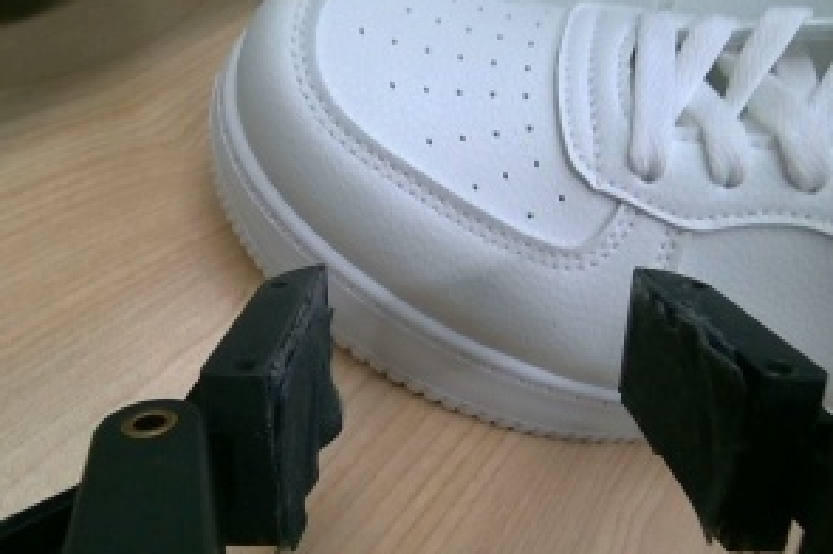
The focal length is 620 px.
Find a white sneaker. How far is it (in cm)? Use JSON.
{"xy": [461, 156], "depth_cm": 12.7}
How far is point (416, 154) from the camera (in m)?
0.126
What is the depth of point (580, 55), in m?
0.133
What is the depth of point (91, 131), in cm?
16.6
